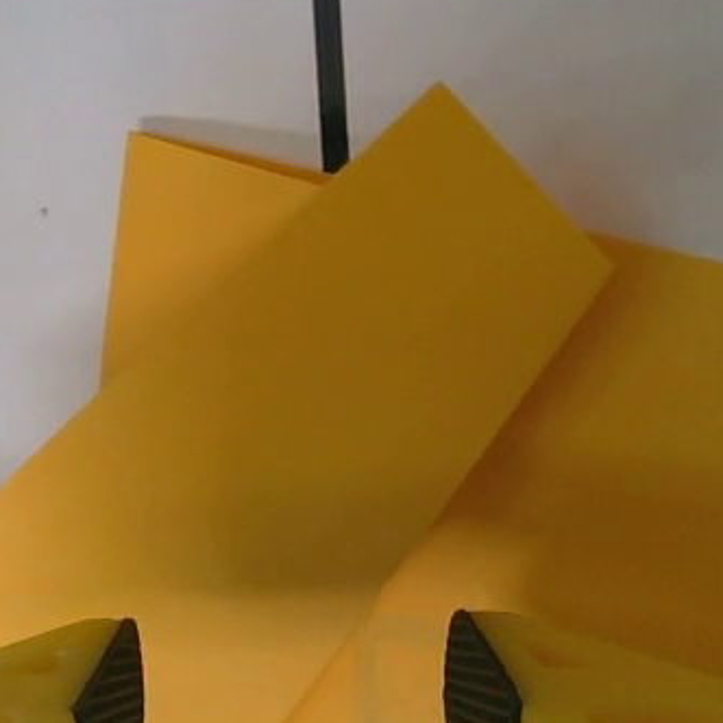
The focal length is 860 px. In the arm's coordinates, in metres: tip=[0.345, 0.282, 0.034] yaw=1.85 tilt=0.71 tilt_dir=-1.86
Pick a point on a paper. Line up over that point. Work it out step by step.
Paper: at (342, 399)
Where the gripper would land: (360, 615)
Error right in the picture ≈ -0.001 m
Error up in the picture ≈ 0.027 m
Picture right, in the arm's axes = (cos(yaw), sin(yaw)) = (cos(1.85), sin(1.85)) = (-0.276, 0.961)
Picture up, in the arm's axes = (-sin(yaw), cos(yaw)) = (-0.961, -0.276)
Move = error right × picture right + error up × picture up = -0.001 × (-0.276, 0.961) + 0.027 × (-0.961, -0.276) = (-0.026, -0.008) m
Target = tip + move = (0.345, 0.282) + (-0.026, -0.008) = (0.319, 0.274) m
Length of the move = √((-0.026)² + (-0.008)²) = 0.027 m
Lined up before the move (within 0.02 m)? 0.027 ≥ 0.02, so no
